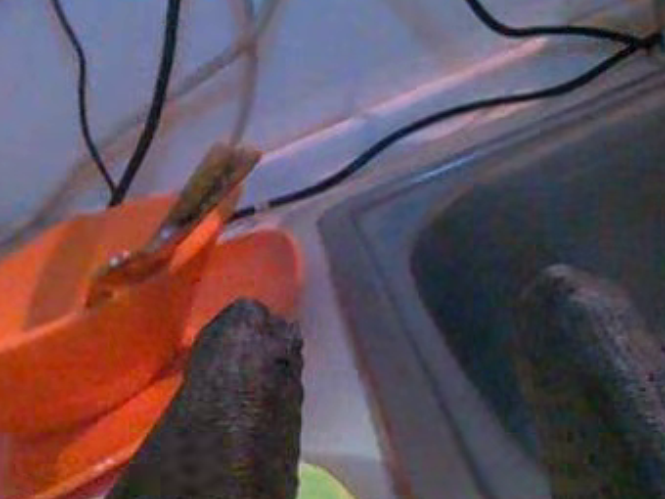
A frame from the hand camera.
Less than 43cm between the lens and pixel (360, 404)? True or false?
True.
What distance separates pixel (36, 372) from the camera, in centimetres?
30.6cm.
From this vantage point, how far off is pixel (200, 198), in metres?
0.277m.
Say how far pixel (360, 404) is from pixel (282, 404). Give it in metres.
0.209m.
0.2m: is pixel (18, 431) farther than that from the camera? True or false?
True.
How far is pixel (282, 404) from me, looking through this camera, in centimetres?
8.3cm.
